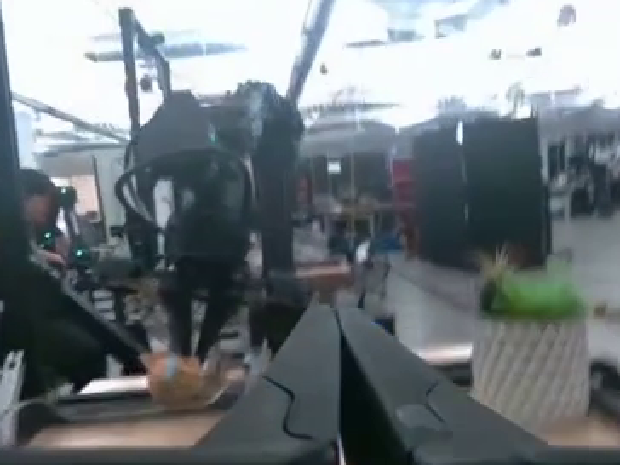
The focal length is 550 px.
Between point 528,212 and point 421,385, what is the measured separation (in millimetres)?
5556

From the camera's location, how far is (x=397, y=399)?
7.2 centimetres

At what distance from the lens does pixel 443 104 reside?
511.2cm

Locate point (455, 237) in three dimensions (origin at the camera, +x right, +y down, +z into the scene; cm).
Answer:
(136.0, 5.1, 524.4)

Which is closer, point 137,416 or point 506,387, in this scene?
point 506,387

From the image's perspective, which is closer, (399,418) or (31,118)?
(399,418)

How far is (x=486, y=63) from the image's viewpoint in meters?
5.011

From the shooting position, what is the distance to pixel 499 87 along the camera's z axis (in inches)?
198.27

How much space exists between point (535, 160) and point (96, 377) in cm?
500.6

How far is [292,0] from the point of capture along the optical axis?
4439 mm

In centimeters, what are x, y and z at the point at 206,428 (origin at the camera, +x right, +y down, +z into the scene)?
(-13.7, 26.1, 72.3)

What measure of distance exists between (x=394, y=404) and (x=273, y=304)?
0.450m

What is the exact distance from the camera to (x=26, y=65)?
4321mm

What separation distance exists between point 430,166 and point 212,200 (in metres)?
4.904

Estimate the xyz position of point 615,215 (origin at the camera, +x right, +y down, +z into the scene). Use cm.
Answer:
(272.3, -14.9, 502.3)

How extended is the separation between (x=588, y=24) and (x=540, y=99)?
0.692 meters

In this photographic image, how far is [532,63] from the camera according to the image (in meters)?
4.956

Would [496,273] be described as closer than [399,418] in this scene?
No

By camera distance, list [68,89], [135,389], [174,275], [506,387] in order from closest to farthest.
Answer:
[174,275], [506,387], [135,389], [68,89]

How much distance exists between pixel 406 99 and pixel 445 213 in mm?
1112

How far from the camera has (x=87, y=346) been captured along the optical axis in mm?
818

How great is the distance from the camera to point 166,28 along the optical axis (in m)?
4.496

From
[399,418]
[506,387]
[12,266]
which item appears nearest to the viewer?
[399,418]
